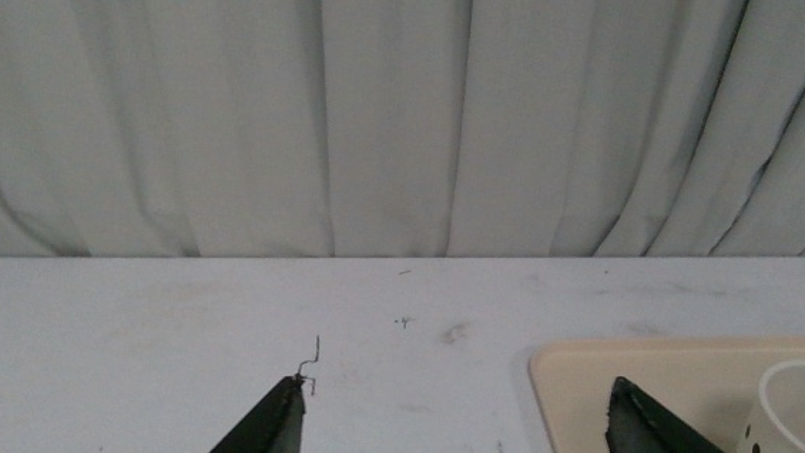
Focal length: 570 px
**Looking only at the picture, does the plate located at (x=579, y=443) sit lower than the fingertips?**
Yes.

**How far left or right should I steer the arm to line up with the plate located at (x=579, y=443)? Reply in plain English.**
123 mm to the right, approximately.

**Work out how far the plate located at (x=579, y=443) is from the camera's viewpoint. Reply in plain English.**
401 mm or so.

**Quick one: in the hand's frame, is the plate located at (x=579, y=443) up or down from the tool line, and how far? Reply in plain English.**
Around 248 mm down, I think.

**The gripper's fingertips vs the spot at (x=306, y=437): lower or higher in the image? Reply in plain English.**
In the image, the gripper's fingertips appear higher than the spot at (x=306, y=437).

